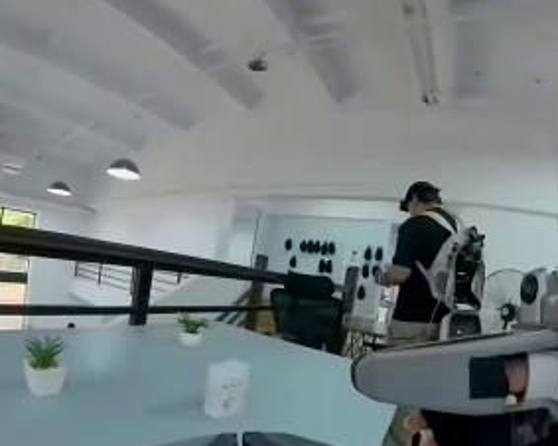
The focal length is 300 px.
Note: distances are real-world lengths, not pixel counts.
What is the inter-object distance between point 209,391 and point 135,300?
2.454 feet

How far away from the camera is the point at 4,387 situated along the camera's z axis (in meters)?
0.280

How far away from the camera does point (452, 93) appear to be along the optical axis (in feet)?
11.288

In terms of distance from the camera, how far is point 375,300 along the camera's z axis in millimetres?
4935

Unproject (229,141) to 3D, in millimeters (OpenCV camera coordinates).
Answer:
(-773, -1341, 4844)

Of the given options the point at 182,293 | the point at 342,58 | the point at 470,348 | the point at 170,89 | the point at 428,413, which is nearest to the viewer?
the point at 470,348

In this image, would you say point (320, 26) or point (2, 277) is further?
point (2, 277)

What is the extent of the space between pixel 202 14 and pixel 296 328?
3427 millimetres

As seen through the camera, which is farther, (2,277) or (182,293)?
(2,277)

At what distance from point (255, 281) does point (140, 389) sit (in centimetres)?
127.2

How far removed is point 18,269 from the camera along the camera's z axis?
4707 millimetres

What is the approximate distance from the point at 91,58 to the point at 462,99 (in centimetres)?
470.4

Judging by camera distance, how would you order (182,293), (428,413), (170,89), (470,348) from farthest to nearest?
(170,89) > (182,293) > (428,413) > (470,348)

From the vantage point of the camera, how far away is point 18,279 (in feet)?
15.329

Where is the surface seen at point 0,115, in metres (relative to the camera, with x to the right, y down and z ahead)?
(-4.613, -2.143, 3.885)

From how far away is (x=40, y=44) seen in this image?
3016mm

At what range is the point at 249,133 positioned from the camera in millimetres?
4706

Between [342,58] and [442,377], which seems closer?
[442,377]

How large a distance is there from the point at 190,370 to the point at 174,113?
5.017 metres

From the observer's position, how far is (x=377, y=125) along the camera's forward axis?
3.874 metres

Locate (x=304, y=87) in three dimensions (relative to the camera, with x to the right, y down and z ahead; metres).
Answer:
(0.372, -1.870, 4.132)

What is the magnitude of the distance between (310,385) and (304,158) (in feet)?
12.464

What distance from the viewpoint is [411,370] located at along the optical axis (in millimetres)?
123
